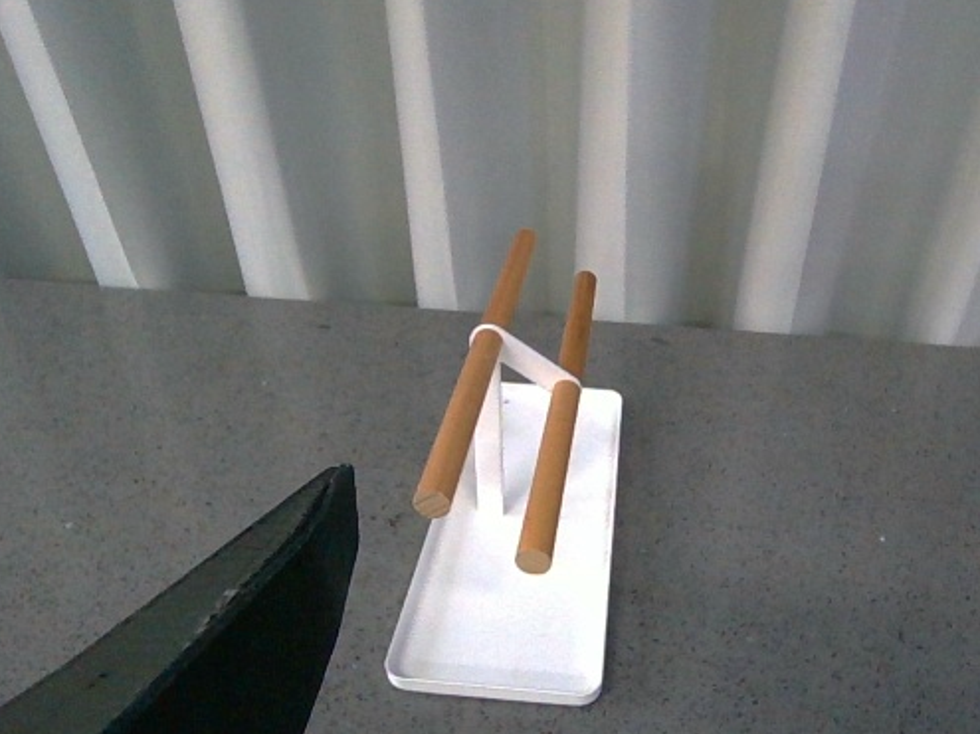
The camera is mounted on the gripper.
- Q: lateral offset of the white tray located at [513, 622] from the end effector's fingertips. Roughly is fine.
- Left: 5 centimetres.
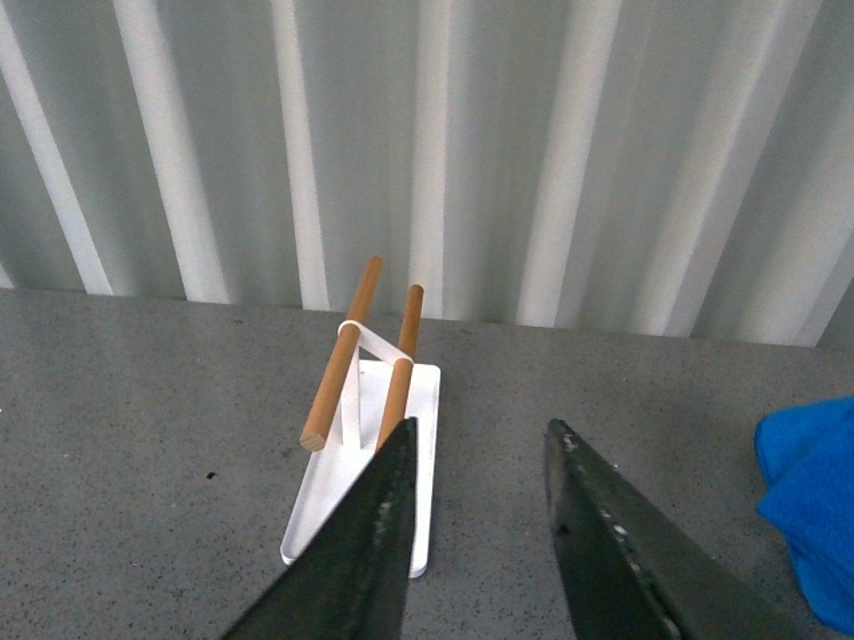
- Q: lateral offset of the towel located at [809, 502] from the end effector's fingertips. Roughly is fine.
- Right: 24 centimetres.
